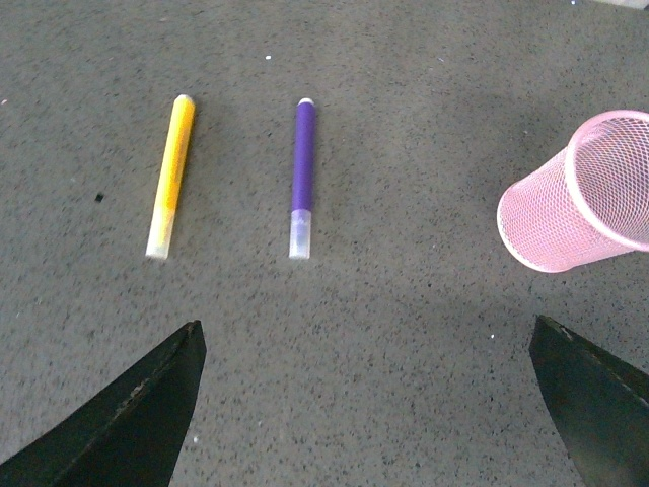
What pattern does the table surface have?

Light speckles on dark grey

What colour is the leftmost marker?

Yellow

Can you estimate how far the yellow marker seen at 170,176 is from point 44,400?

6.9in

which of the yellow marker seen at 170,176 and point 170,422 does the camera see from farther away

the yellow marker seen at 170,176

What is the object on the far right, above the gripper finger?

It is a pink mesh cup, like a pen holder.

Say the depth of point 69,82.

13.2in

